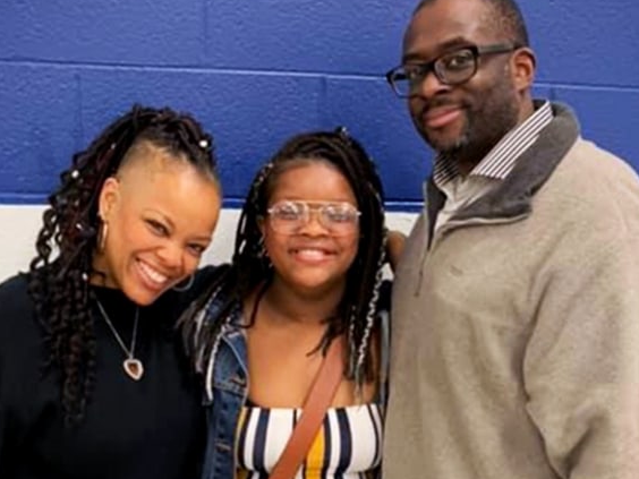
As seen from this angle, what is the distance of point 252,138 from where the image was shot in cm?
172

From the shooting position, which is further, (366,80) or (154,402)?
(366,80)

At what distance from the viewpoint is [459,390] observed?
1.29 m

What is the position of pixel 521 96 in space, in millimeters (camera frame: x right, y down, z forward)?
(341, -241, 1340)

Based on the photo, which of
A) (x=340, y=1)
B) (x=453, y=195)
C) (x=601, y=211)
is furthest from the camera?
(x=340, y=1)

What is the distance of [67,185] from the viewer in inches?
52.4

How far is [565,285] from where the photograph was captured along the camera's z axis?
1170 mm

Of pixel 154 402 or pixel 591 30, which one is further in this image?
pixel 591 30

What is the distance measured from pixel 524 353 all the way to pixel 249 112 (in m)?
0.81

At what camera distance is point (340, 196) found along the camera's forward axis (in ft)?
4.81

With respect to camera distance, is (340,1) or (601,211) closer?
(601,211)

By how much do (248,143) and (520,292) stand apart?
0.74 meters

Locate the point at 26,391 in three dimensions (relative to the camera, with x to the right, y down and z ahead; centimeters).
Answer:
(-46, 24, 121)

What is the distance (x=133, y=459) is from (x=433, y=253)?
62cm

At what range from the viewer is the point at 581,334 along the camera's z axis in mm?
1157

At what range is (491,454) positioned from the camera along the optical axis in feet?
4.20

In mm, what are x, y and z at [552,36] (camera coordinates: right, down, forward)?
(534, -466, 1823)

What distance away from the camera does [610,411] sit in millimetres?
1133

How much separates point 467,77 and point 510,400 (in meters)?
0.53

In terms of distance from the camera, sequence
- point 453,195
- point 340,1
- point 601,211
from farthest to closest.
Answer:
1. point 340,1
2. point 453,195
3. point 601,211

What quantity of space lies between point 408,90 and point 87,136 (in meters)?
0.69

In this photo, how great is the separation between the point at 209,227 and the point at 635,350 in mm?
677

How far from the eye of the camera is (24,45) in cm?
158
